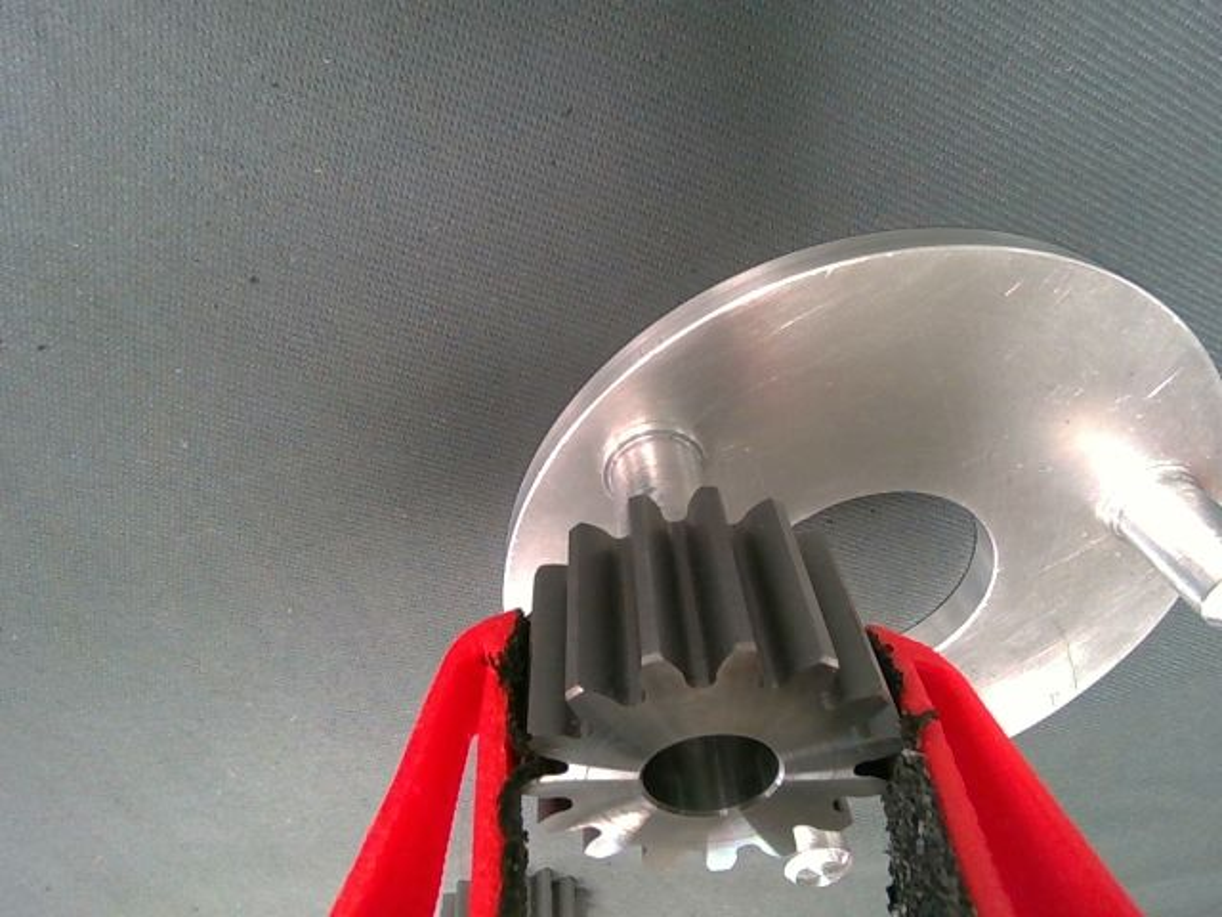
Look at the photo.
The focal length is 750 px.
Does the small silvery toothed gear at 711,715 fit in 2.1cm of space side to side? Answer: no
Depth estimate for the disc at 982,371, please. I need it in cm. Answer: about 11.4cm
